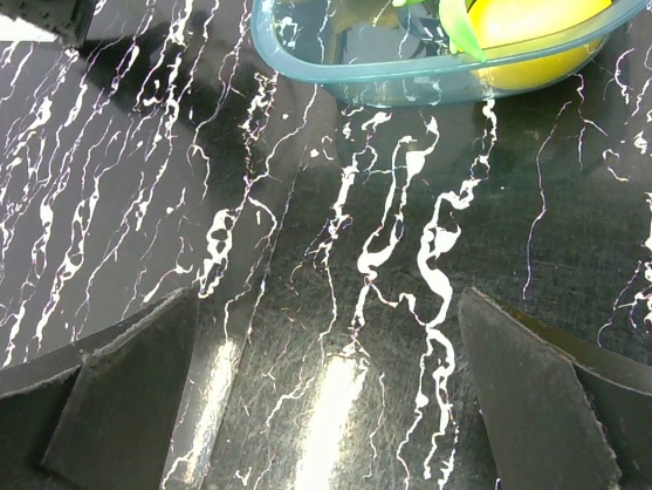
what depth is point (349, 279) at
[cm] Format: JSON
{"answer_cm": 30.7}
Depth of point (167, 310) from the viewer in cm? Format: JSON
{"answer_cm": 12.5}
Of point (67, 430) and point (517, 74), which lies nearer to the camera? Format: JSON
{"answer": "point (67, 430)"}
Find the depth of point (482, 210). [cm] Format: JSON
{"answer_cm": 28.7}
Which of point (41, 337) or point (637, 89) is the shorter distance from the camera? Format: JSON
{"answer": "point (637, 89)"}
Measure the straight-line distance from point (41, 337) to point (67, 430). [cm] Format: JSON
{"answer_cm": 38.6}
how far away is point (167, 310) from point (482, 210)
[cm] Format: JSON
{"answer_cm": 21.9}
